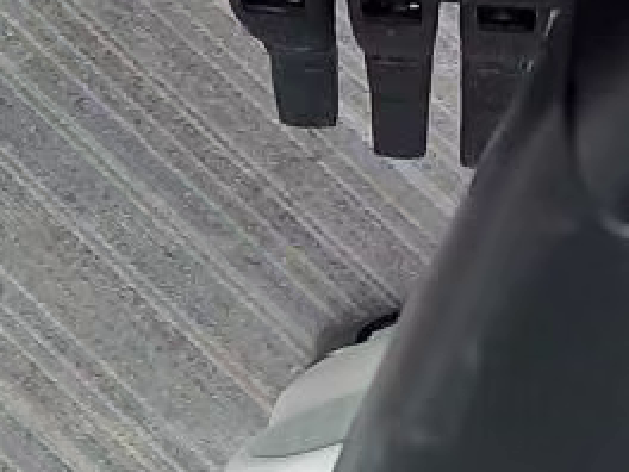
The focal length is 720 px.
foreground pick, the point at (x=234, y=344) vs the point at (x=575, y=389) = The point at (x=575, y=389)
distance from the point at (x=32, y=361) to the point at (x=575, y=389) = 619 millimetres
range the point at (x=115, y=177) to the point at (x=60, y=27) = 135 millimetres
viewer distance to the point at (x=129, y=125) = 640 millimetres
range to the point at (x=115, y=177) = 637 millimetres
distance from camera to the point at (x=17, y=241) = 641 millimetres
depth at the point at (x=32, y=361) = 634 millimetres
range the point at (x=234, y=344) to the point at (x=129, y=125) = 197 millimetres
